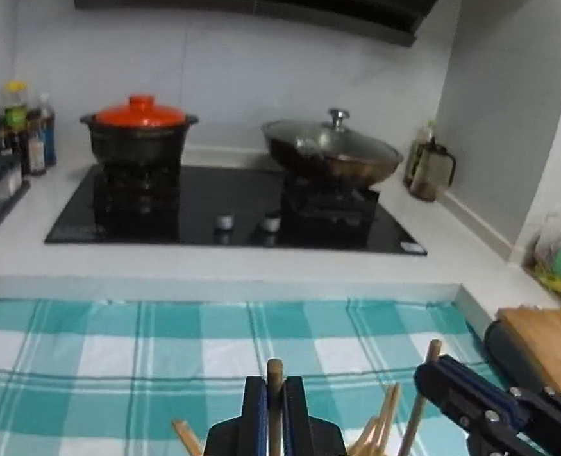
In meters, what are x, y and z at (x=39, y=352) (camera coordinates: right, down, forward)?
(-0.339, 0.163, 0.461)

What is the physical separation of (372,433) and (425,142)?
100.6 cm

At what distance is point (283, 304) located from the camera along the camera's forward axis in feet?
2.13

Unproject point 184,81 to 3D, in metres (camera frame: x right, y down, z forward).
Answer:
(-0.253, -0.403, 0.999)

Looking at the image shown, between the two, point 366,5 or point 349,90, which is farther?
point 349,90

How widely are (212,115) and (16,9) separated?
25.71 inches

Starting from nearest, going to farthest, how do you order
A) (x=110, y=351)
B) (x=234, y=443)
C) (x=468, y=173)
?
(x=234, y=443), (x=110, y=351), (x=468, y=173)

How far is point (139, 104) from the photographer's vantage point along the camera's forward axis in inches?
29.30

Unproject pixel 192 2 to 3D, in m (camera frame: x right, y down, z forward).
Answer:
(-0.206, -0.558, 0.837)

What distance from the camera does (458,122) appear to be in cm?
107.3

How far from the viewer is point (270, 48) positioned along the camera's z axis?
100.5cm

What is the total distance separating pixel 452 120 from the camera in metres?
1.10

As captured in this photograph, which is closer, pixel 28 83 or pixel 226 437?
pixel 226 437

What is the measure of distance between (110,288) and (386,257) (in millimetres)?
510

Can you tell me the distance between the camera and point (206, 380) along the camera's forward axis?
0.48m

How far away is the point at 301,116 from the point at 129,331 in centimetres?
79.8

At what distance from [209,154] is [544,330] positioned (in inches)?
36.32

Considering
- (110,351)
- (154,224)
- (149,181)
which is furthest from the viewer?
(149,181)

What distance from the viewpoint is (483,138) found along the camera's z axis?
38.20 inches

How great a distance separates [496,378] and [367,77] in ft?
2.87

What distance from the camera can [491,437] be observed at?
0.375 feet

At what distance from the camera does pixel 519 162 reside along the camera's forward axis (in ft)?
2.76

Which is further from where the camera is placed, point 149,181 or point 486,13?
point 486,13
